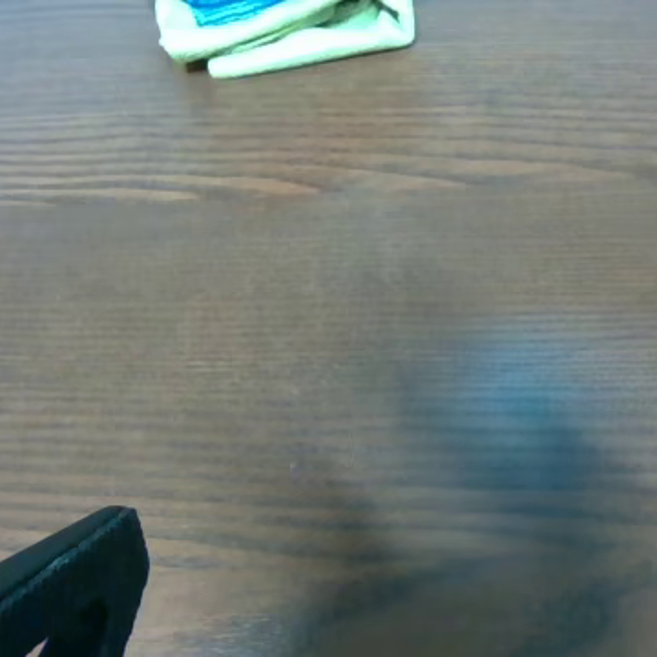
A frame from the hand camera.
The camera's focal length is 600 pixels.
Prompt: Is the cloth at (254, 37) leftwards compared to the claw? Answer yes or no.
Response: yes

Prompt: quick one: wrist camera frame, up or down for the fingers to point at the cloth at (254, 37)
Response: up

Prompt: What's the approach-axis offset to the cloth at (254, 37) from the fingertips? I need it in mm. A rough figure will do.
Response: around 325 millimetres

